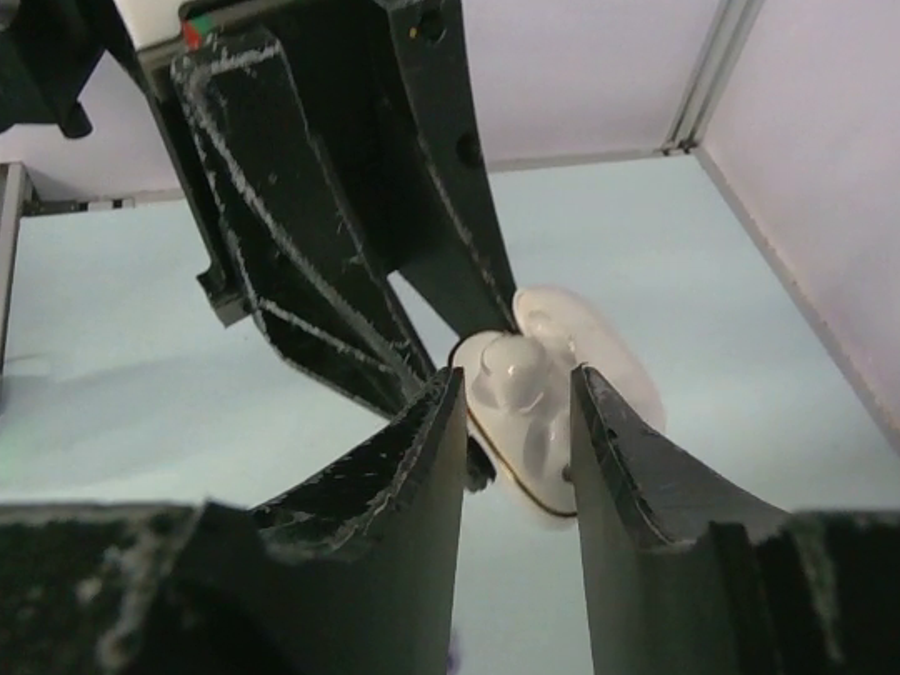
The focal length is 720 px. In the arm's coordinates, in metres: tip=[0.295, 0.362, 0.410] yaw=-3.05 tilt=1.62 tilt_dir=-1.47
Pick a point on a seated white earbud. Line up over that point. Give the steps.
Seated white earbud: at (517, 367)
Spot straight below the gripper: (498, 444)
Offset right in the image ≈ 0.002 m
Offset up in the image ≈ 0.016 m
Image right, in the arm's axes = (cos(yaw), sin(yaw)) = (cos(-3.05), sin(-3.05)) = (-0.996, -0.091)
Image up, in the arm's axes = (-sin(yaw), cos(yaw)) = (0.091, -0.996)
Move = offset right · image right + offset up · image up = 0.002 · (-0.996, -0.091) + 0.016 · (0.091, -0.996) = (-0.001, -0.016) m
Goal = tip + move = (0.295, 0.362) + (-0.001, -0.016) = (0.294, 0.346) m
Length of the move = √((-0.001)² + (-0.016)²) = 0.016 m
Already lined up (within 0.02 m)? 0.016 < 0.02, so yes
